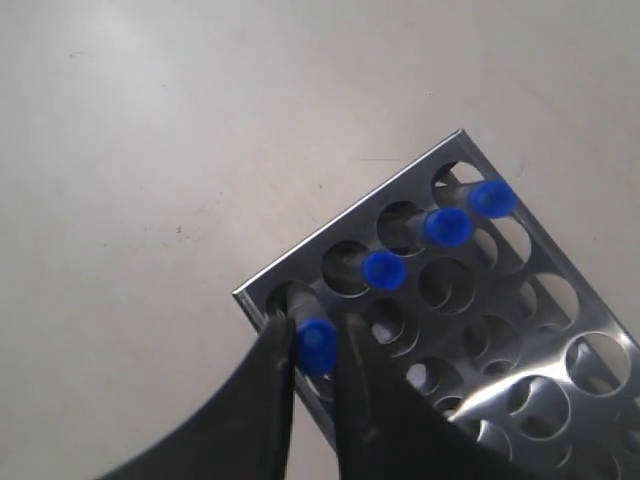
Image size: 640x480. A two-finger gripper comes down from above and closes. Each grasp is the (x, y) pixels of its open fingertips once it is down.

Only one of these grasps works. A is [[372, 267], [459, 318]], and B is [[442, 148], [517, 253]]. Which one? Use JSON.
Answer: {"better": "B", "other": "slips"}

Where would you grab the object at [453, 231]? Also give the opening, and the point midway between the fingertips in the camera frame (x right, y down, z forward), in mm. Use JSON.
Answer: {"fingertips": [[413, 184], [493, 261]], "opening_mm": 39, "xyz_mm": [48, 1, 175]}

